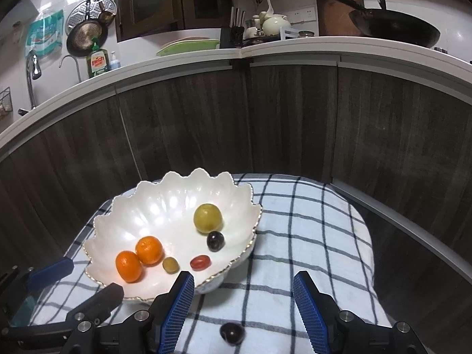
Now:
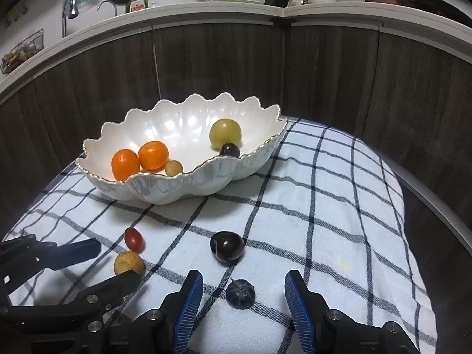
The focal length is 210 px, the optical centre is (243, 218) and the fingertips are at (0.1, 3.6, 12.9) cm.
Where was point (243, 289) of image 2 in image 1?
out of view
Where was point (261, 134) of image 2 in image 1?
[239, 213]
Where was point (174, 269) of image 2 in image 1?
[197, 353]
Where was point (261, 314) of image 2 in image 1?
out of view
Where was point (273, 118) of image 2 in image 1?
[248, 199]
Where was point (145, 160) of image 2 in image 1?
[144, 257]
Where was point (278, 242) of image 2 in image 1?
[269, 319]
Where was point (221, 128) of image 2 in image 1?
[204, 216]
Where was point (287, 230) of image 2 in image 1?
[274, 308]
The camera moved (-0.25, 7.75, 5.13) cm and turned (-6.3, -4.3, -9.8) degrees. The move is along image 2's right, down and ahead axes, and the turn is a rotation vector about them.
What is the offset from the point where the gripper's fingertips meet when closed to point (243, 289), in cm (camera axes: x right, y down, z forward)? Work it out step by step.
In image 1: out of view, so can't triangulate
Depth ~ 13.9 cm
Right of the camera ~ 0.0 cm
Down from the camera ~ 4.9 cm
From the fingertips = (right, down, depth) - fingertips = (0.0, 4.9, 13.9) - (0.1, 3.6, 12.9) = (-0.1, 1.3, 1.0) cm
Is that point where the fingertips would close? maybe
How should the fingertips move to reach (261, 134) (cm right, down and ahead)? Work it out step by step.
In image 1: (239, 213)
Lens distortion: too large to triangulate
Depth ~ 28.0 cm
Right of the camera ~ 2.5 cm
Down from the camera ~ -12.0 cm
From the fingertips = (right, down, depth) - fingertips = (2.5, -12.0, 28.0) - (0.1, 3.6, 12.9) = (2.4, -15.6, 15.1) cm
Is that point where the fingertips would close? no
